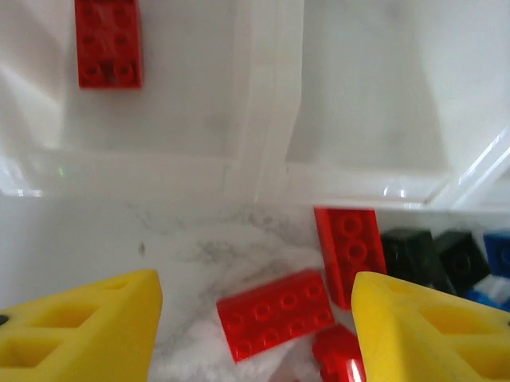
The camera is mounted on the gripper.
[request] Is the end effector positioned to the left of the red lego @ (x=289, y=308)? Write 1 for yes and 0 for no.
[reply] 1
[request] Does the marble have to be shifted right or left in the frame to come in line with the gripper?
[reply] Right.
